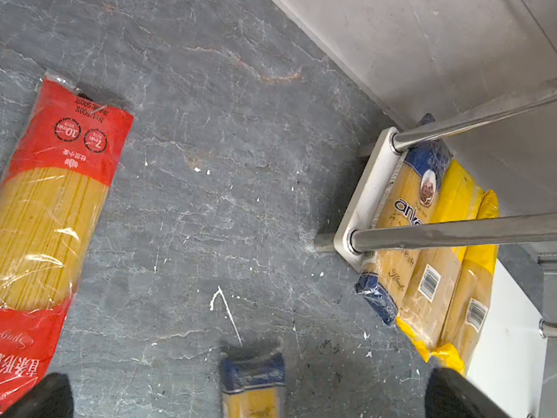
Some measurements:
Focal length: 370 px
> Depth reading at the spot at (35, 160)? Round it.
30 cm
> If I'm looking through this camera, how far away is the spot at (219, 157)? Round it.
43 cm
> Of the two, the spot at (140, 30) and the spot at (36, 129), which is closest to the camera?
The spot at (36, 129)
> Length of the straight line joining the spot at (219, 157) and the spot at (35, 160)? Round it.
19 cm
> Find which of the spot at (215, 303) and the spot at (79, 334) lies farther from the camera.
The spot at (215, 303)
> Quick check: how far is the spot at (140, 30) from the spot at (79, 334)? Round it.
30 cm
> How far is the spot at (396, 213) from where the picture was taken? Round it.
46 cm
